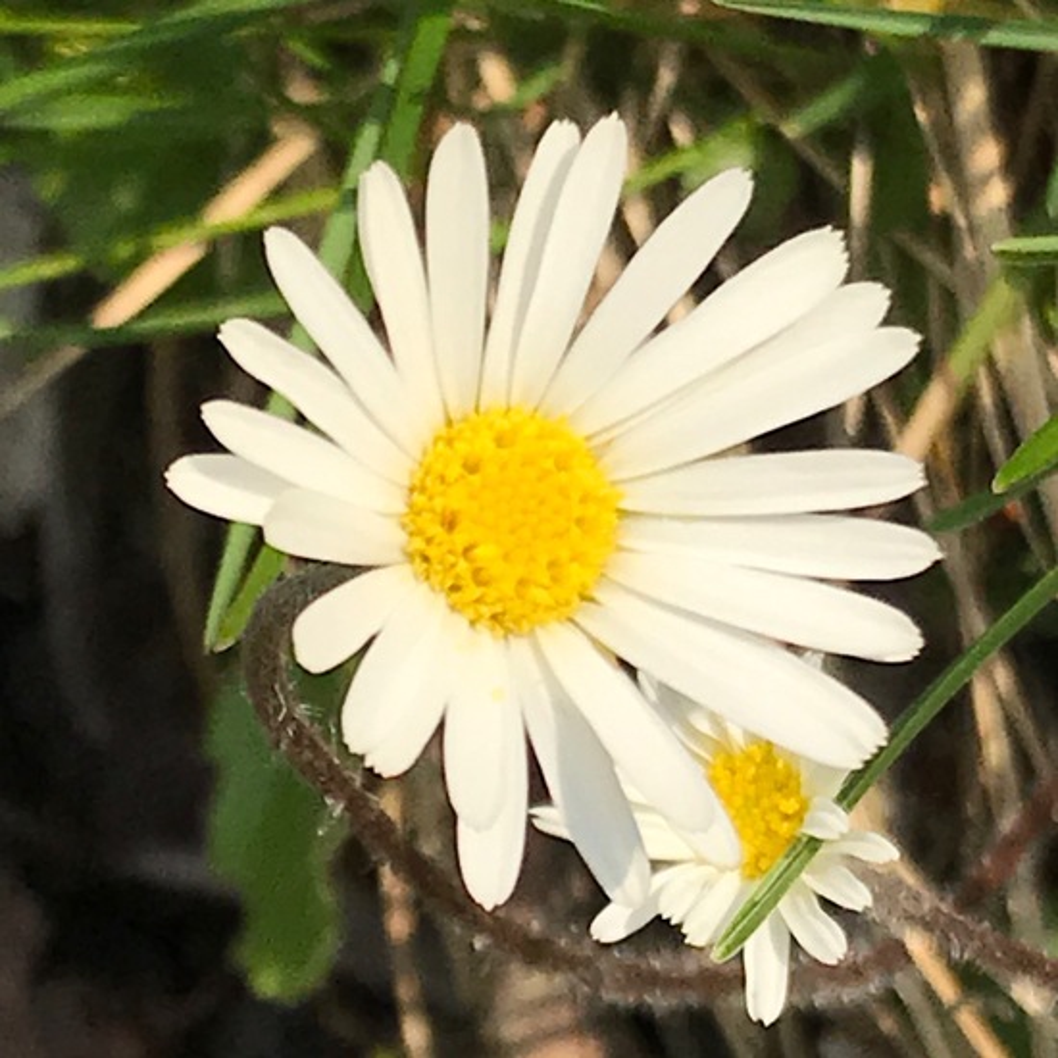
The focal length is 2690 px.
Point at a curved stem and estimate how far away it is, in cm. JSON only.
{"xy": [451, 895], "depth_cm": 9.9}
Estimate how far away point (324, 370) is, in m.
0.084
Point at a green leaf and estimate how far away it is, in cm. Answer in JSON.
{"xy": [270, 853], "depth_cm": 11.0}
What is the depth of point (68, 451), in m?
0.124
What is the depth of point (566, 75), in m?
0.109
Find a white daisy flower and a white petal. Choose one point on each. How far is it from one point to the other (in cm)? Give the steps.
White daisy flower: pixel (572, 493), depth ~ 9.1 cm
White petal: pixel (791, 545), depth ~ 8.9 cm
Offset in the image plane ~ 0.7 cm
Depth offset = 9.1 - 8.9 = 0.2 cm
Total distance = sqrt(offset in the image plane**2 + depth offset**2) = sqrt(0.7**2 + 0.2**2) = 0.7 cm
